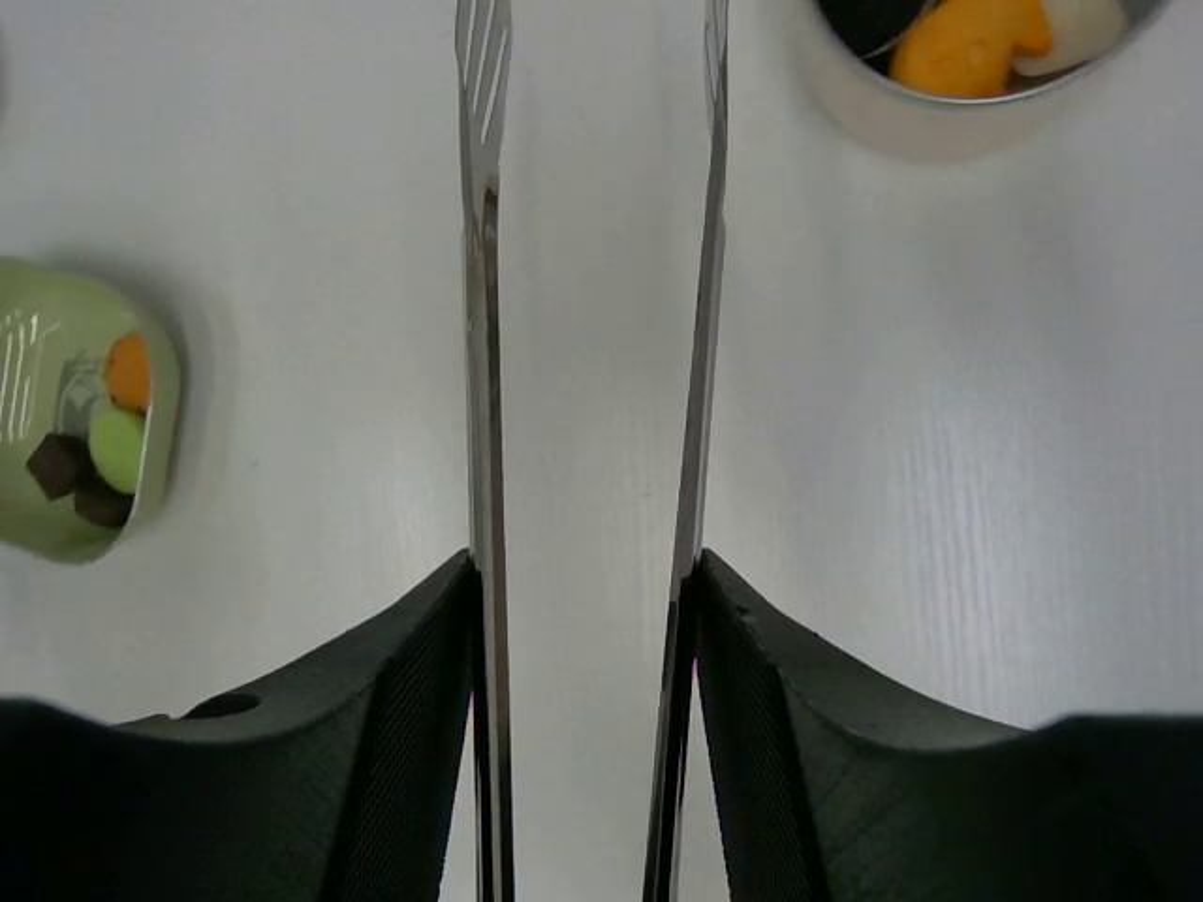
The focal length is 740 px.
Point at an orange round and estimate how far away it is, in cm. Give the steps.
Position in the image: (126, 367)
Opposite edges: (126, 335), (126, 408)
Apparent size = 408 − 335 = 73 px
Real size ≈ 3.7 cm
Distance from the camera = focal length × real size ÷ apparent size = 740 × 3.7 ÷ 73 = 37.5 cm
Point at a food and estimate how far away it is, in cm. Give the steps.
Position in the image: (61, 465)
Opposite edges: (36, 479), (86, 445)
Apparent size = √((86 − 36)² + (479 − 445)²) = 60 px
Real size ≈ 3.0 cm
Distance from the camera = focal length × real size ÷ apparent size = 740 × 3.0 ÷ 60 = 37.0 cm
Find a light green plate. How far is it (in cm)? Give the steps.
Position in the image: (61, 320)
Opposite edges: (90, 280), (90, 559)
Apparent size = 559 − 280 = 279 px
Real size ≈ 13.9 cm
Distance from the camera = focal length × real size ÷ apparent size = 740 × 13.9 ÷ 279 = 36.9 cm
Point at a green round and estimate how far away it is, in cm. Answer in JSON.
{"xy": [119, 431], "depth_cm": 36.9}
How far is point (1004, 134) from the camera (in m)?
0.275
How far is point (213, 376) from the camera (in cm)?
37.2
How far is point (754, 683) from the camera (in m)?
0.091
